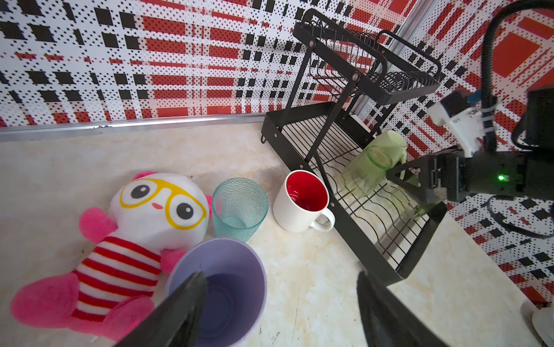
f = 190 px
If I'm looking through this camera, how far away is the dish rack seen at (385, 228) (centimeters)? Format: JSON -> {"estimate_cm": 45.0}
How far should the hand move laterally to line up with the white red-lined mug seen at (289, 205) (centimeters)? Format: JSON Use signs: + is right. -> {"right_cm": 1.6}
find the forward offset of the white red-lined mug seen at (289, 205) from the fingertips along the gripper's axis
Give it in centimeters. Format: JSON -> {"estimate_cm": 20.4}
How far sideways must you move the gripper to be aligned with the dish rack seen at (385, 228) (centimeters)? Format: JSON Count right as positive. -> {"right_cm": 24.5}
